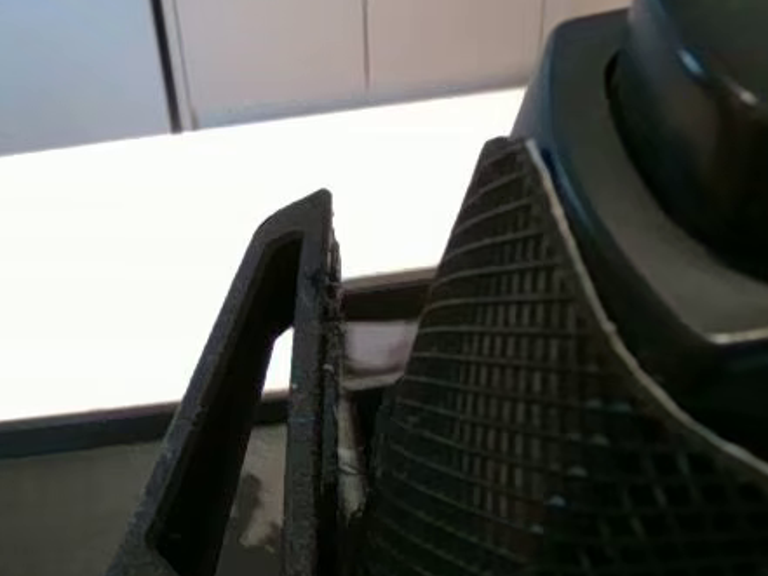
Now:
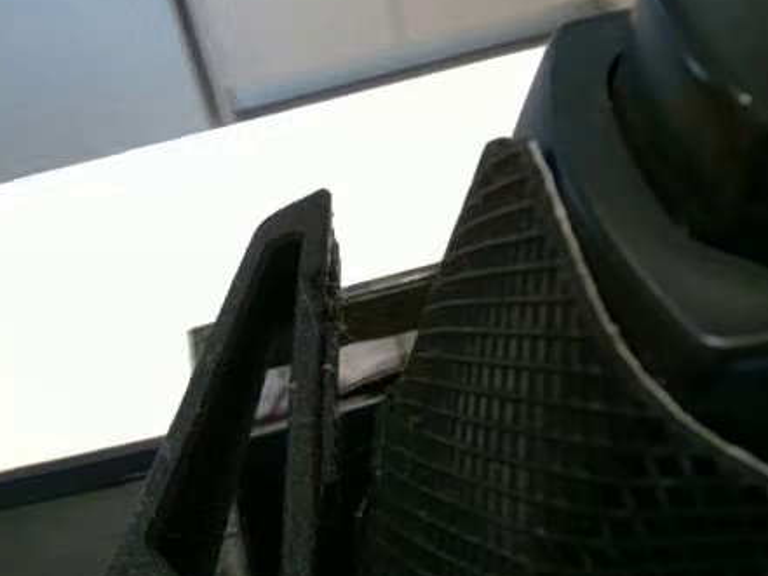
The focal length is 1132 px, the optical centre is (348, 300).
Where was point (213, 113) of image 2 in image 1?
[176, 128]
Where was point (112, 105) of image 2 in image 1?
[77, 111]
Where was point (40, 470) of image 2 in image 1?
[110, 415]
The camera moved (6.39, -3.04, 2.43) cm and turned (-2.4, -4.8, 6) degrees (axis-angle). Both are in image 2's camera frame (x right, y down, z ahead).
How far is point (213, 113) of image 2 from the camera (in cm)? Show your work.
In image 1: (176, 128)
Lens distortion: small
Without the rotation = (176, 128) rotated by (2.4, 4.8, -6) degrees = (252, 95)
Parallax in x = 252 − 213 = 39 px
Pixels from centre = 252 − 348 = -96 px
Depth = (focal length × move right − pixels from centre × move ahead) / parallax = (1132 × 6.39 − (-96) × 2.43) / 39 = (7233.48 − (-233.28)) / 39 = 7466.76 / 39 = 191.5 cm
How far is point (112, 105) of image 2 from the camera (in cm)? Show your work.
In image 1: (77, 111)
Lens distortion: small
Without the rotation = (77, 111) rotated by (2.4, 4.8, -6) degrees = (153, 90)
Parallax in x = 153 − 112 = 41 px
Pixels from centre = 153 − 348 = -195 px
Depth = (focal length × move right − pixels from centre × move ahead) / parallax = (1132 × 6.39 − (-195) × 2.43) / 41 = (7233.48 − (-473.85)) / 41 = 7707.33 / 41 = 188.0 cm
